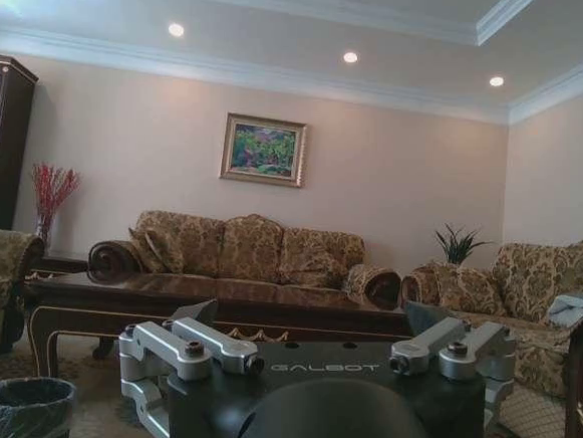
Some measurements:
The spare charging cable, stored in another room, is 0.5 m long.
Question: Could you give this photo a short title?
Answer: Robot Gripper in an Ornate Living Room

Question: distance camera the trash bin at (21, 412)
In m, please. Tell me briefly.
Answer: That's 1.02 metres.

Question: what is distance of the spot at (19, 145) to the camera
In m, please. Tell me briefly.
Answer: I'd estimate 3.52 metres.

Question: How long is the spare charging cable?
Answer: 0.5 m

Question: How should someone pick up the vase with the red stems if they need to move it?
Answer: Hold the vase upright, with care

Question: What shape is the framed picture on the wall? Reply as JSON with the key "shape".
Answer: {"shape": "rectangular"}

